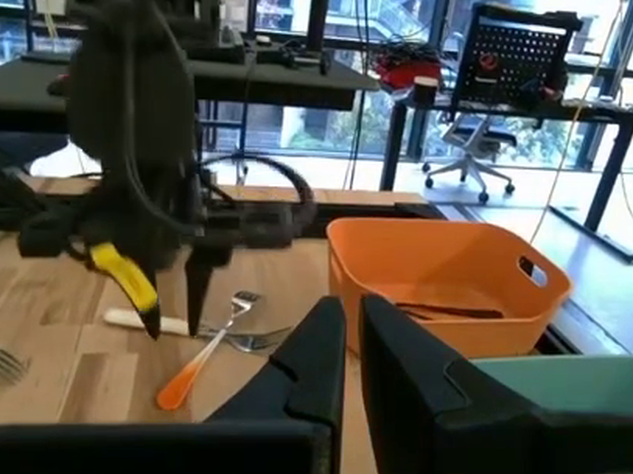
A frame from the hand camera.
**Question:** Is the spot at pixel <430, 0> more remote from the camera than the spot at pixel <436, 375>?
**Answer:** yes

**Question:** In this picture, how far from the camera is the spot at pixel <319, 146>? A rough figure will do.
**Answer:** 3.7 m

**Question:** Which is farther from the spot the photo was taken from, the spot at pixel <406, 149> or the spot at pixel <445, 104>?
**Answer:** the spot at pixel <406, 149>

